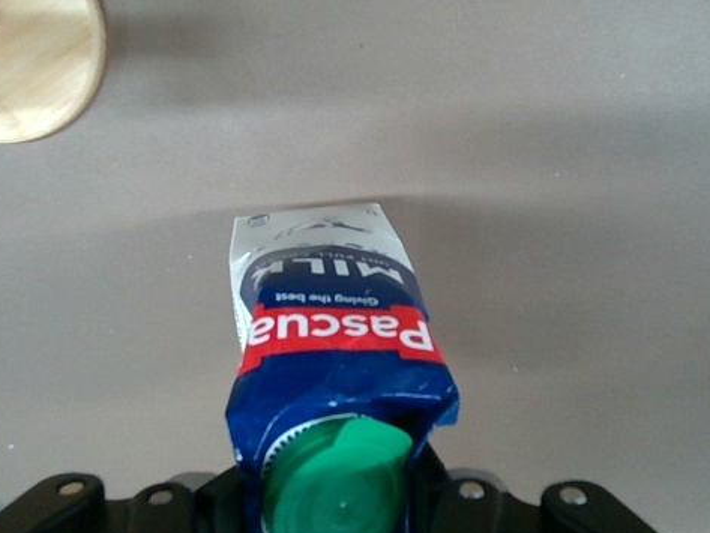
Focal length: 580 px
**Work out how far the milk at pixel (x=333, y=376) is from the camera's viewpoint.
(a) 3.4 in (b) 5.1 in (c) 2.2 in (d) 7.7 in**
(b) 5.1 in

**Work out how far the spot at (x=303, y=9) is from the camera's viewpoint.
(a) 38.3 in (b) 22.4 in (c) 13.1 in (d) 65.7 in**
(c) 13.1 in

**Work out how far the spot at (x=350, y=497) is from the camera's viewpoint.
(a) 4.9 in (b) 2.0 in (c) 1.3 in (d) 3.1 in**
(a) 4.9 in

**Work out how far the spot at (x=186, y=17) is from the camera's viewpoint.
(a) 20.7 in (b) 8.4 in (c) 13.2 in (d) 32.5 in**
(c) 13.2 in

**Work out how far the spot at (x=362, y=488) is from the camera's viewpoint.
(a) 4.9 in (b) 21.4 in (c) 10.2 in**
(a) 4.9 in

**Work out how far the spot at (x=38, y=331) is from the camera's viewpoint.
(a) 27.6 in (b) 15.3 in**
(b) 15.3 in

